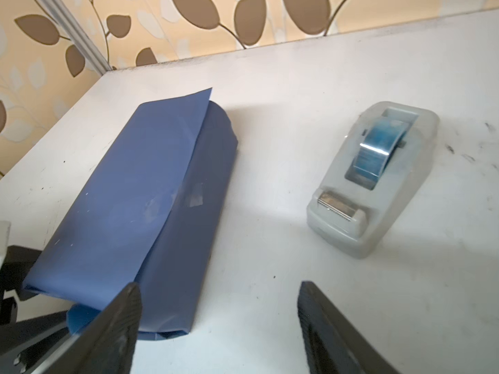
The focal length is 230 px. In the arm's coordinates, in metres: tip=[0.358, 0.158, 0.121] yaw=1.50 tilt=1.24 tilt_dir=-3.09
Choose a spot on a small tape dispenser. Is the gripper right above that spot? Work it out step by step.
Small tape dispenser: pixel (380, 168)
Spot straight below the gripper: (269, 337)
Offset right in the image ≈ 0.104 m
Offset up in the image ≈ 0.083 m
Image right, in the arm's axes = (cos(yaw), sin(yaw)) = (cos(1.50), sin(1.50)) = (0.071, 0.997)
Image up, in the arm's axes = (-sin(yaw), cos(yaw)) = (-0.997, 0.071)
Move = offset right × image right + offset up × image up = 0.104 × (0.071, 0.997) + 0.083 × (-0.997, 0.071) = (-0.075, 0.110) m
Goal = tip + move = (0.358, 0.158) + (-0.075, 0.110) = (0.283, 0.268) m
Length of the move = √((-0.075)² + 0.110²) = 0.133 m
Lined up (within 0.02 m)? 0.133 ≥ 0.02, so no
